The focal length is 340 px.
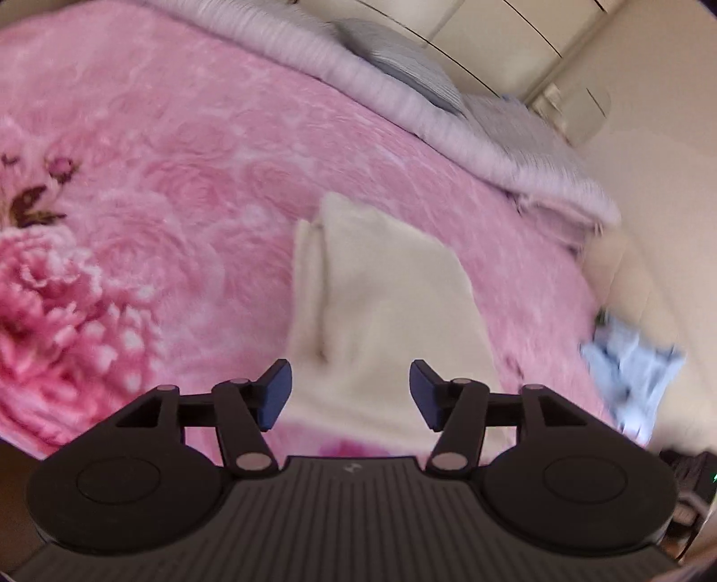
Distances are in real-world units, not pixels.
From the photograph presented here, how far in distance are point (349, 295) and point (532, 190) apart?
0.952m

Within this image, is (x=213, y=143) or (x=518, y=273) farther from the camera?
(x=518, y=273)

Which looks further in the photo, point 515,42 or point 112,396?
point 515,42

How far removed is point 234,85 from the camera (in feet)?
1.707

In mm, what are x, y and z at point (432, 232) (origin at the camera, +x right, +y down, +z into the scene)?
(142, -93, 574)

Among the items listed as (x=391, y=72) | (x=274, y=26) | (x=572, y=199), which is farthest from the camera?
(x=572, y=199)

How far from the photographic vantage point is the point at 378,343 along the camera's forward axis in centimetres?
23.3

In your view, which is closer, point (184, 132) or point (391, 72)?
point (184, 132)

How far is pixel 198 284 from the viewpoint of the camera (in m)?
0.254

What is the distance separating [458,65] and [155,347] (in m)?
2.451

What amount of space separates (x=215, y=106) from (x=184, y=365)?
0.426m

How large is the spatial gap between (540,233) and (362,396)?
1.086 metres

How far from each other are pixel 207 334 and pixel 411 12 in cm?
229.1

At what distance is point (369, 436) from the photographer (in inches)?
9.70

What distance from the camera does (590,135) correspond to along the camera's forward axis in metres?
1.442

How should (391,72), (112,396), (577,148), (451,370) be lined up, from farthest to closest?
(577,148)
(391,72)
(451,370)
(112,396)

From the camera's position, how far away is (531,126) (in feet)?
3.721

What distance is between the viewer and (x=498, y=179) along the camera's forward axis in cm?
92.7

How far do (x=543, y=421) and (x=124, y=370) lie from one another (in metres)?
0.230

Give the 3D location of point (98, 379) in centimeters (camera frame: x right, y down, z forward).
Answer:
(-16.6, 6.2, 16.6)

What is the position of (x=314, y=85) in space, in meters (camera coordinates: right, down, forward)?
(-0.090, -0.484, 0.702)

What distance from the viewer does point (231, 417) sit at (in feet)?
0.254

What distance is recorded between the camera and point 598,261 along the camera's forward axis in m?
1.067
